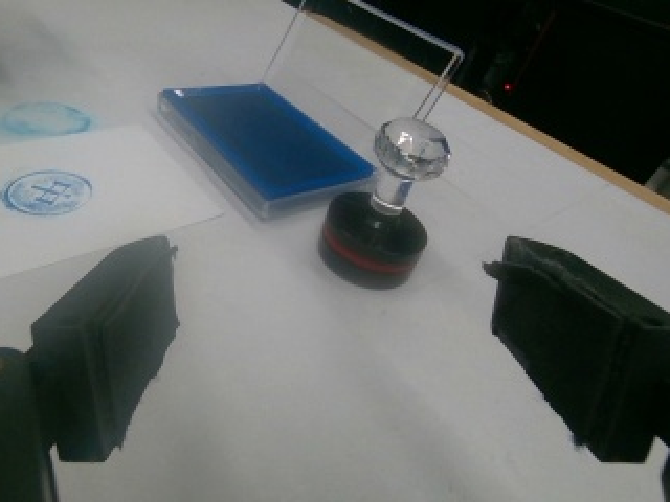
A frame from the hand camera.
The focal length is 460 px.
how about the round black stamp at pixel x=375, y=237, is it farther than 50 centimetres from the camera
Nope

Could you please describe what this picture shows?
Two dark gripper jaws are open over a white surface, with a round black stamp with a clear faceted handle, an open blue ink pad and a piece of paper bearing a blue stamped mark in front of them.

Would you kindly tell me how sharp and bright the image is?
Slightly blurry and grainy, rather dim

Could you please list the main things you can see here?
Stamp, ink pad, stamped paper, gripper jaws

How far away does pixel x=95, y=201 sit from the point where this was shot?
22.2 centimetres

